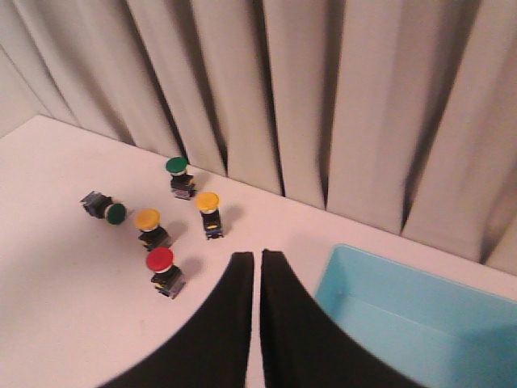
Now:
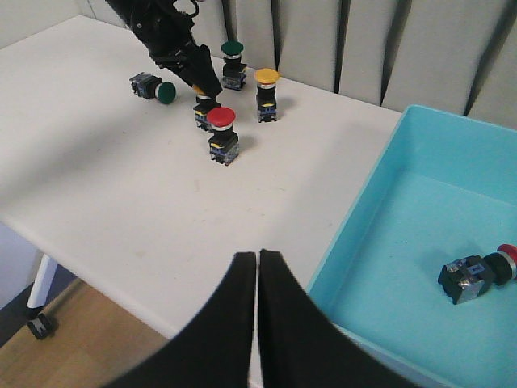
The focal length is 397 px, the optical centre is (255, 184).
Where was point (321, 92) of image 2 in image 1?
[268, 196]
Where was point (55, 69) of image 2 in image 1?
[10, 187]
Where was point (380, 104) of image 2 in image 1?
[324, 209]
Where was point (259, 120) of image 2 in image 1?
[207, 238]
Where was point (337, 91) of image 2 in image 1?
[284, 194]
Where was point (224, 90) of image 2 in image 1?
[174, 200]
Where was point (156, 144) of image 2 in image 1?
[104, 276]
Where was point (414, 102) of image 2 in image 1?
[354, 210]
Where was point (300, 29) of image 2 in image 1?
[240, 145]
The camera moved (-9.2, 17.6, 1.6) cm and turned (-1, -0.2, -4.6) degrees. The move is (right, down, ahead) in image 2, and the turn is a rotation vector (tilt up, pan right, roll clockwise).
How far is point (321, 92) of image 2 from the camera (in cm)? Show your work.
Match in image 1: (268, 196)
Lens distortion: small
Without the rotation = (268, 196) rotated by (1, 0.2, 4.6) degrees = (269, 190)
Disparity in y = 190 - 92 = 98 px
Pixels from centre = 190 - 184 = 6 px
Depth = (focal length * move down - pixels from centre * move ahead) / disparity = (397 * 17.6 - 6 * 1.6) / 98 = (6987.2 - 9.6) / 98 = 6977.6 / 98 = 71.2 cm
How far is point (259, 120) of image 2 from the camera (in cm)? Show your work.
Match in image 1: (207, 238)
Lens distortion: small
Without the rotation = (207, 238) rotated by (1, 0.2, 4.6) degrees = (205, 227)
Disparity in y = 227 - 120 = 107 px
Pixels from centre = 227 - 184 = 43 px
Depth = (focal length * move down - pixels from centre * move ahead) / disparity = (397 * 17.6 - 43 * 1.6) / 107 = (6987.2 - 68.8) / 107 = 6918.4 / 107 = 64.7 cm
